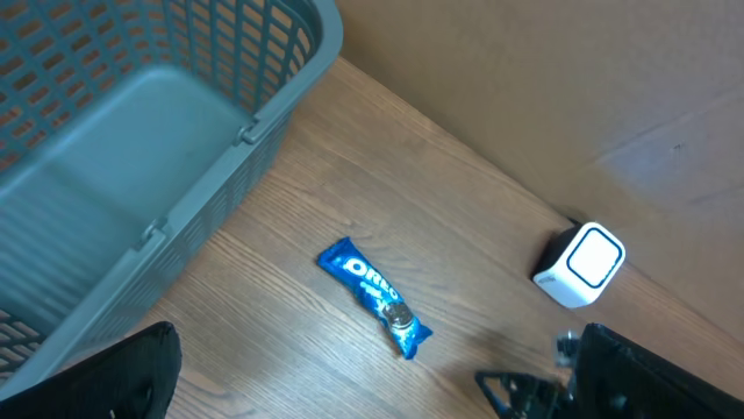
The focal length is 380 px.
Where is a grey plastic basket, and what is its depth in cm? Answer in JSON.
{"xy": [141, 144], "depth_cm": 52.1}
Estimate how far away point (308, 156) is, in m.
0.601
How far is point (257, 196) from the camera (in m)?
0.558
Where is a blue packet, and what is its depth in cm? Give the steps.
Pixel: (342, 261)
Edge pixels: (330, 247), (419, 343)
Apparent size = √((419 − 330)² + (343 − 247)²) = 131 px
True size ≈ 18.4 cm
Distance = focal length × true size / apparent size = 380 × 18.4 / 131 = 53.4 cm
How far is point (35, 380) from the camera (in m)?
0.211
